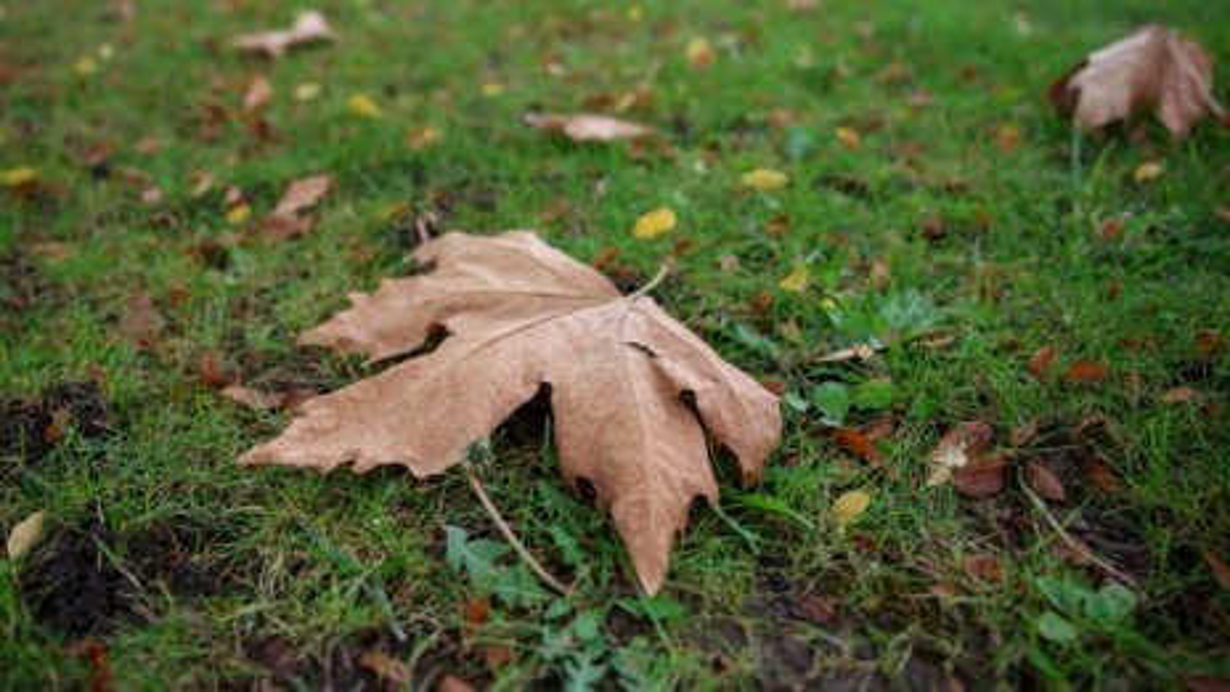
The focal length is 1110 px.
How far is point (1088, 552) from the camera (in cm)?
39.7
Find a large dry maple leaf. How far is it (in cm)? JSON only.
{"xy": [526, 353], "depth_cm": 42.2}
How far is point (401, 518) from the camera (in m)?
0.42
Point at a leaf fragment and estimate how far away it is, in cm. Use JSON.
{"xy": [587, 128], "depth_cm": 68.8}
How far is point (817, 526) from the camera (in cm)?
41.6
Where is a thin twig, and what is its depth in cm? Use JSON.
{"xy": [510, 534], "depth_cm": 40.8}
